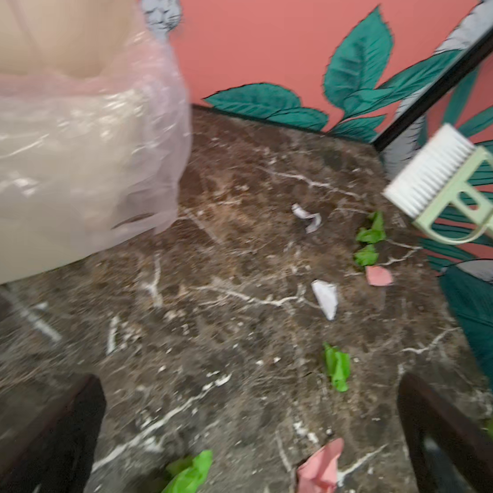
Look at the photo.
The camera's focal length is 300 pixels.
(1) Within the frame, could more equal-width items be lined up side by side to the right of the white scrap near (323, 289) than to its left?
Solution: no
(2) Relative to the creased pink scrap near (316, 474), is a leftward gripper move in the camera view a move away from or toward it?
Solution: away from
(3) If paint floods the photo upward from the bottom, does the creased pink scrap near (316, 474) stay clear of it longer than the white scrap near (323, 289)?
Solution: no
